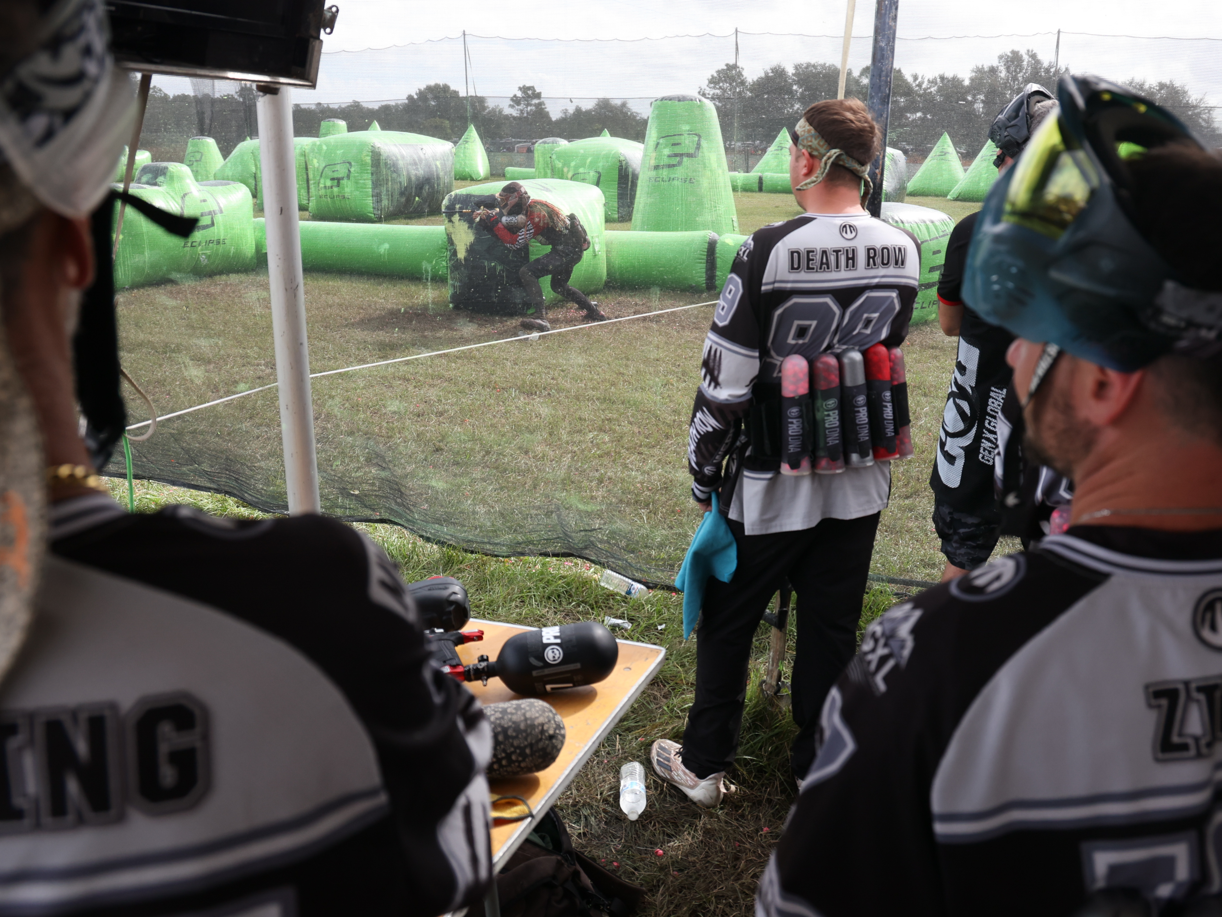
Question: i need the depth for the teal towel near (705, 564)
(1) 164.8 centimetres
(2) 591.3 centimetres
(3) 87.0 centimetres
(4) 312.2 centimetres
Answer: 4

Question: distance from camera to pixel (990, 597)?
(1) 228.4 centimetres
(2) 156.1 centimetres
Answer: 2

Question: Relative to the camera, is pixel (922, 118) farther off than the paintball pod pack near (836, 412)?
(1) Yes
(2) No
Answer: 1

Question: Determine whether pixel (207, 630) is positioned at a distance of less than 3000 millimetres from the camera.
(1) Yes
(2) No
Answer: 1

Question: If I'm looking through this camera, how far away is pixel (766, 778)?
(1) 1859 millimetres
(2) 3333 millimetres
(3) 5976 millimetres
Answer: 2

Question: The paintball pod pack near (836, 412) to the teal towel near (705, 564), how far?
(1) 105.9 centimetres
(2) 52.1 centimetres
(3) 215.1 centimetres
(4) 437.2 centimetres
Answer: 2

